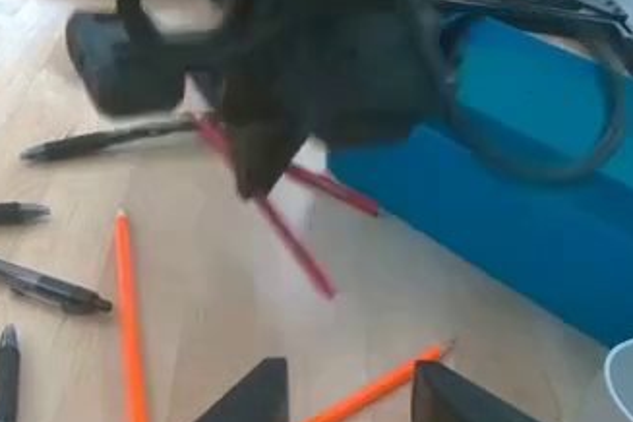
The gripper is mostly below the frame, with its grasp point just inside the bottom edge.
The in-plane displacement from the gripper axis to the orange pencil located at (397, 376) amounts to 0.046m to the right and 0.089m down.
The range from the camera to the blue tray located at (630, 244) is 0.301m.
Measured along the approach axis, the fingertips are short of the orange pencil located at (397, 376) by 0.180m.
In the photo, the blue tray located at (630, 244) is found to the right of the gripper.
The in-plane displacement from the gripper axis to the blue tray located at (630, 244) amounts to 0.156m to the right and 0.026m down.
